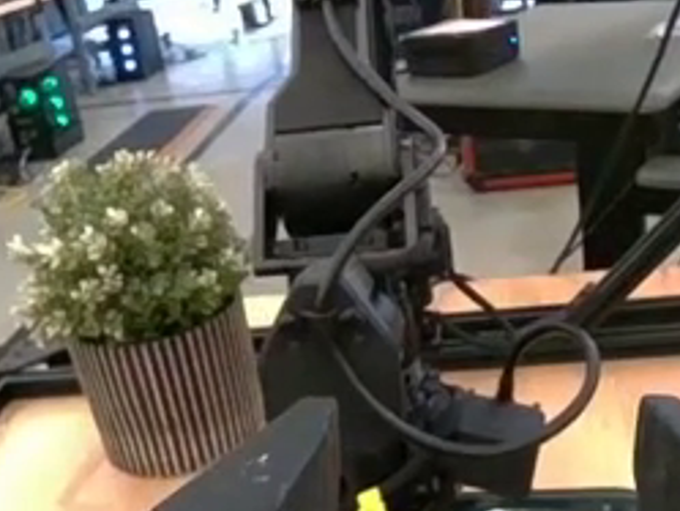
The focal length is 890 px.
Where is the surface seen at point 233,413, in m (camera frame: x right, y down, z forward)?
(-0.083, 0.126, 0.706)

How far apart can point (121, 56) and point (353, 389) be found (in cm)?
619.2

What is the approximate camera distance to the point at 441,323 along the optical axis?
31.82 inches

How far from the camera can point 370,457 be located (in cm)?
41.9

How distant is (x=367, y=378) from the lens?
0.368 meters

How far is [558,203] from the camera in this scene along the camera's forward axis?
358.3 cm

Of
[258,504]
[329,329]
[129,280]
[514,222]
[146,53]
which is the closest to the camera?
[258,504]

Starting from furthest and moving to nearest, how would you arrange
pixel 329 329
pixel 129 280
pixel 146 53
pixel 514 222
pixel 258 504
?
pixel 146 53 → pixel 514 222 → pixel 129 280 → pixel 329 329 → pixel 258 504

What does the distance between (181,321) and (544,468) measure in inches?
11.22

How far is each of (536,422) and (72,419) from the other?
494 millimetres

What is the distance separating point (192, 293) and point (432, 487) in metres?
0.254

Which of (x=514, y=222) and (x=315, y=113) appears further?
(x=514, y=222)

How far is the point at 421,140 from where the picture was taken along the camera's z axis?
457 mm

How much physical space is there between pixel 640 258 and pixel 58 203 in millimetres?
478

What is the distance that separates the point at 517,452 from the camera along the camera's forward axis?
426mm

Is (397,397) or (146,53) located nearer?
(397,397)

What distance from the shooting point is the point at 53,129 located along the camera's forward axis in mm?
5637

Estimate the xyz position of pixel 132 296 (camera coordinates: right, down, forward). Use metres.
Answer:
(-0.142, 0.029, 0.624)

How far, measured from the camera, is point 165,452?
0.690 meters

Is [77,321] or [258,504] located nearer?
[258,504]

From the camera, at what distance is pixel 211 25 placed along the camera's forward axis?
6426 mm

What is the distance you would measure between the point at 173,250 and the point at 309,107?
221mm

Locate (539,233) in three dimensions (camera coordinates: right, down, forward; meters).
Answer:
(0.755, -0.081, 3.292)
